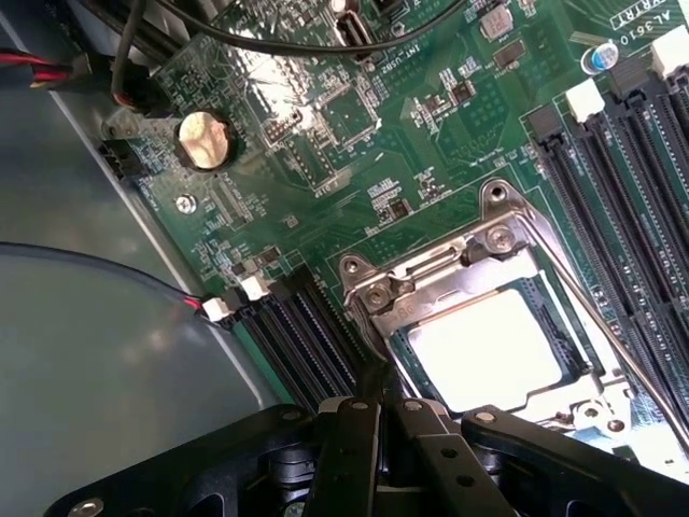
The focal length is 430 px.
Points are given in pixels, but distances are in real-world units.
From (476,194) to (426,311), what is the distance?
4.3cm

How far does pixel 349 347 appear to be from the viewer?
16.7 cm

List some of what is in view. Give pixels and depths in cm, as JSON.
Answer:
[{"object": "cpu", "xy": [489, 350], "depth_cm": 14.7}, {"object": "round coin battery", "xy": [204, 141], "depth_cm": 15.2}]

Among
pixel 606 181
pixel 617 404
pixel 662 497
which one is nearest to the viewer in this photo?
pixel 662 497

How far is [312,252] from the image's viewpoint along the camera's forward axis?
0.161 m

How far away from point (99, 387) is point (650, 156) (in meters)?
0.175

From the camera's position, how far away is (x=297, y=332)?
17.1 cm

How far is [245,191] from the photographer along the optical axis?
160 millimetres

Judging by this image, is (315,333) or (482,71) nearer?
(482,71)

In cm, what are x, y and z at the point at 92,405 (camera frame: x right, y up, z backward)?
(-7.4, -4.2, -12.4)

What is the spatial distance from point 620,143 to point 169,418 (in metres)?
0.165

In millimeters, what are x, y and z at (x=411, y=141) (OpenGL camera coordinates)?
(22, 40, -138)

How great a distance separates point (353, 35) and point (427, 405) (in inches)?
4.17

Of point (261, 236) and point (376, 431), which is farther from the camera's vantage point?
point (261, 236)

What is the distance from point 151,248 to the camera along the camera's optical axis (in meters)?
0.169

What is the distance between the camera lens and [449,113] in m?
0.132

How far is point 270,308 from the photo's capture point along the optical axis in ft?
0.551

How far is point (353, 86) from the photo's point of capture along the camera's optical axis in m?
0.137
